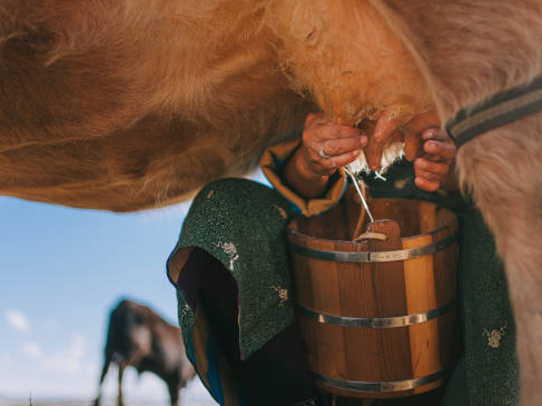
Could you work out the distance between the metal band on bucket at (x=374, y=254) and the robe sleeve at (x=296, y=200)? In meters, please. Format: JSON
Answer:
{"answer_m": 0.24}
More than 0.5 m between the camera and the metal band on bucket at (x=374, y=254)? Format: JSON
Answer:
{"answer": true}
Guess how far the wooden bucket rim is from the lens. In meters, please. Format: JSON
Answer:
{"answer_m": 1.18}
